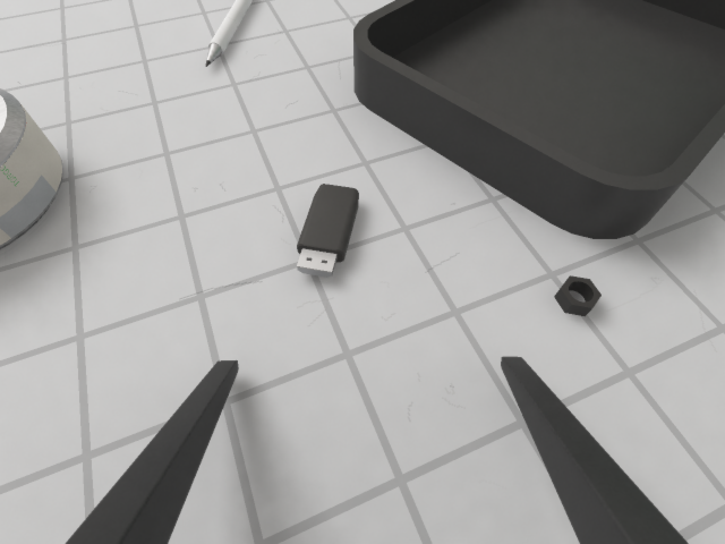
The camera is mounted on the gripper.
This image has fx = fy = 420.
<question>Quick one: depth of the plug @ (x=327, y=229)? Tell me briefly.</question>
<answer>Its depth is about 17.0 cm.</answer>
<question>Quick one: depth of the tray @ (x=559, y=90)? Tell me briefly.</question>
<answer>Its depth is about 23.1 cm.</answer>
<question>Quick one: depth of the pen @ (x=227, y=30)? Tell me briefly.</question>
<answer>Its depth is about 25.7 cm.</answer>
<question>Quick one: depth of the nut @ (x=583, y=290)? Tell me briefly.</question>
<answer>Its depth is about 16.1 cm.</answer>
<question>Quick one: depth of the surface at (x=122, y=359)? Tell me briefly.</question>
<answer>Its depth is about 14.9 cm.</answer>
